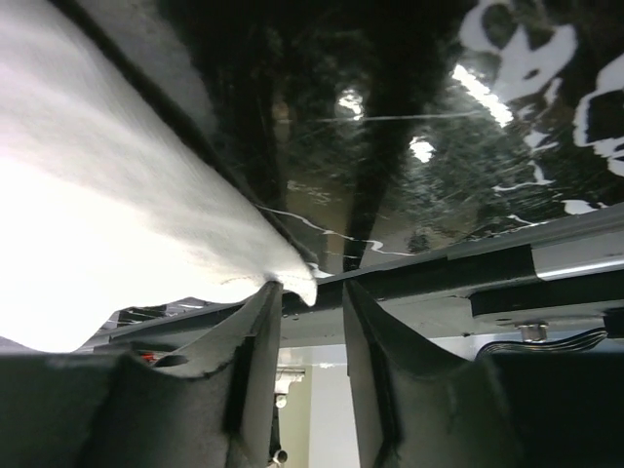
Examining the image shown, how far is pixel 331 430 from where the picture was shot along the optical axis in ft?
7.409

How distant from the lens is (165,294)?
5.54 inches

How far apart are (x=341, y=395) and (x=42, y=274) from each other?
7.926 feet

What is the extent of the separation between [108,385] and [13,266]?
0.338 feet

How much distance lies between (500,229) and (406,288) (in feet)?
0.253

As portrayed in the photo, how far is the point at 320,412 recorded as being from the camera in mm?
2309

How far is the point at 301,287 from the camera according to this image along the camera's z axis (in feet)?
0.462

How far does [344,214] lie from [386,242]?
0.075ft

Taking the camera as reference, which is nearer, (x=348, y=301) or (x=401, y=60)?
(x=401, y=60)

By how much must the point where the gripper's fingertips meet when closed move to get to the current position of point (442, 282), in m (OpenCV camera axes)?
(0.054, -0.001, 0.008)

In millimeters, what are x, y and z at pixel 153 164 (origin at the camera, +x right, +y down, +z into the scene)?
(-27, -12, 64)

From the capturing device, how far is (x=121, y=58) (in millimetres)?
47

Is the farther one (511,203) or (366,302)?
(366,302)

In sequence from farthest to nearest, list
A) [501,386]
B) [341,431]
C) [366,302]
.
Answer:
[341,431] > [366,302] > [501,386]

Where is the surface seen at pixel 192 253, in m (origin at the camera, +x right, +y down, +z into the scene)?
(-0.033, 0.004, 0.103)

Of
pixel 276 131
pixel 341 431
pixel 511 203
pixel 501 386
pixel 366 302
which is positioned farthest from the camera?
pixel 341 431

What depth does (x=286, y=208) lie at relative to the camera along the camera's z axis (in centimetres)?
8.8

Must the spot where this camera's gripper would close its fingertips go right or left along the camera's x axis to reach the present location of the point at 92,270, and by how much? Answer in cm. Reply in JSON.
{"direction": "left", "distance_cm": 6.6}

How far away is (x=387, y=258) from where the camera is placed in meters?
0.123

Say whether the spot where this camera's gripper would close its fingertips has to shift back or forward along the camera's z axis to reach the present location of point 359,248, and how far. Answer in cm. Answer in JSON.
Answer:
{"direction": "back", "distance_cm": 3.6}

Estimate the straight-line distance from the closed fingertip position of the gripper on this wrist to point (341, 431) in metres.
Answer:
2.383

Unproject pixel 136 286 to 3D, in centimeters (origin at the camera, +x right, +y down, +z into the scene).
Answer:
(-6.2, 1.7, 13.1)

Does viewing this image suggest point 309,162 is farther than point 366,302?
No

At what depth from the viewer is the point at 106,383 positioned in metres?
0.033

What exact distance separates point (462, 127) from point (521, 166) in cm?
1.8

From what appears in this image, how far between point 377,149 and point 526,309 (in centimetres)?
11.3

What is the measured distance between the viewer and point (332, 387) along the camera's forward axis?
92.56 inches
